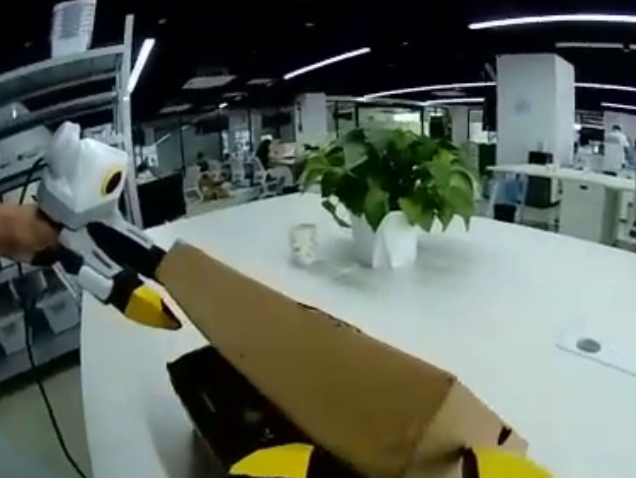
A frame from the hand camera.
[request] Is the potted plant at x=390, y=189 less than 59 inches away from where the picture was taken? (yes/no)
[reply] yes
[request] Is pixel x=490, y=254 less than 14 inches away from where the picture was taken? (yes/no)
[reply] no
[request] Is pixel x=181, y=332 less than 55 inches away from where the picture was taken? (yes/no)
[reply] yes
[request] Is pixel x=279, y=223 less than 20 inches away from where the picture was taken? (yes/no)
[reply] no
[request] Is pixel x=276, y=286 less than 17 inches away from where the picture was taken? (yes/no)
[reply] no
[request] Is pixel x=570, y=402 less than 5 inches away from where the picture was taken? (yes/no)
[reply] no
